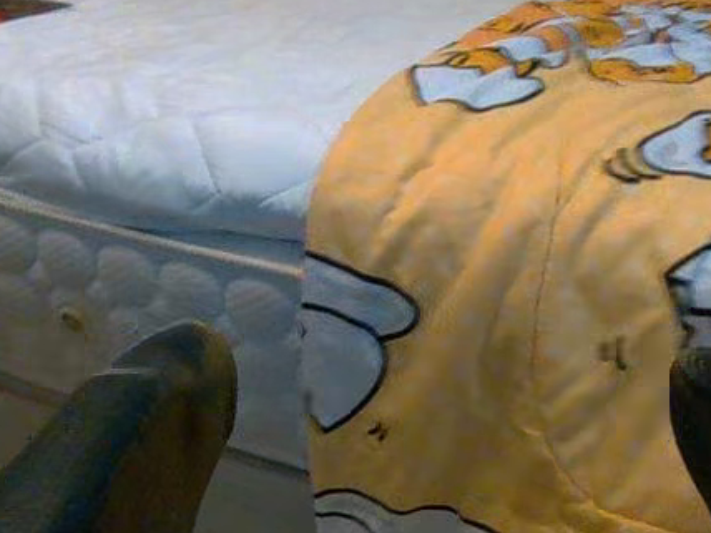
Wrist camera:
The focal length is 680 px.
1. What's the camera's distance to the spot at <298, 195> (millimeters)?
525 millimeters
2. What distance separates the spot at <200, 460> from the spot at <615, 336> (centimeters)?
39.6 centimeters
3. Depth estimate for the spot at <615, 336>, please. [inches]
17.0 inches
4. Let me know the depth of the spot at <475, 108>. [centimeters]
55.5 centimeters
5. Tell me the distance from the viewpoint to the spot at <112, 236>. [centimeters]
59.9 centimeters
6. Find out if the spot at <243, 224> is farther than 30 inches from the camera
no
